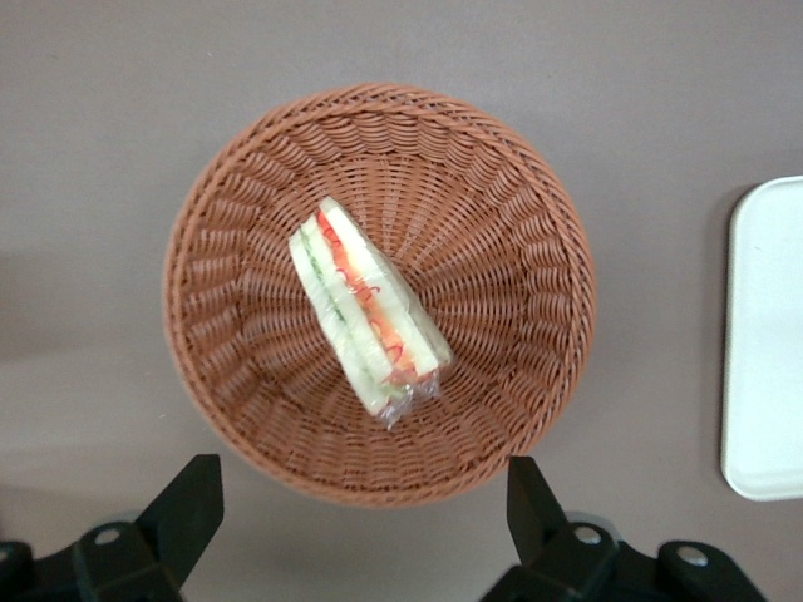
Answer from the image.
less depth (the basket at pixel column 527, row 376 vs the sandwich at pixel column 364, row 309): The sandwich.
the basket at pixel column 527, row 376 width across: 28.8 centimeters.
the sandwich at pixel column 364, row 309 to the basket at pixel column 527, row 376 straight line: 14.9 centimeters.
